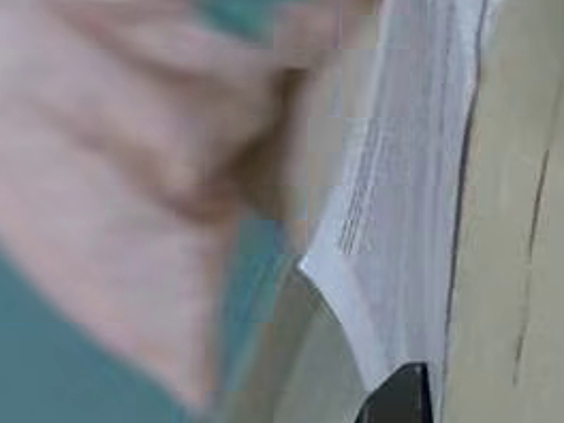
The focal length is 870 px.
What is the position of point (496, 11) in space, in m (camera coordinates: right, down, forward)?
(0.015, -0.014, 0.059)

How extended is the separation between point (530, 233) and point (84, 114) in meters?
0.250

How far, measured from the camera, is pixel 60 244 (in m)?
0.318

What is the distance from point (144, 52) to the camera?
0.946 feet

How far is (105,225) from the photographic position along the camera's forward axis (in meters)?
0.320

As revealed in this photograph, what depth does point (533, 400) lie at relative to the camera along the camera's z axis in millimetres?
64

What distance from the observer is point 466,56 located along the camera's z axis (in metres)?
0.062

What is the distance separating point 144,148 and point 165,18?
4.8 centimetres

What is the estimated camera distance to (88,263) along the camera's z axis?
32.4 cm

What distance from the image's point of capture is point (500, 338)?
0.063m

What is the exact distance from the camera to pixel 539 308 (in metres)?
0.063

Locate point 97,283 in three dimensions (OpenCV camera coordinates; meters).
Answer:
(-0.066, 0.027, 0.327)

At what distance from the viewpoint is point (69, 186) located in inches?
12.11

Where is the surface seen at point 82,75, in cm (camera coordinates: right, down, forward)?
(-6.1, -4.2, 28.8)
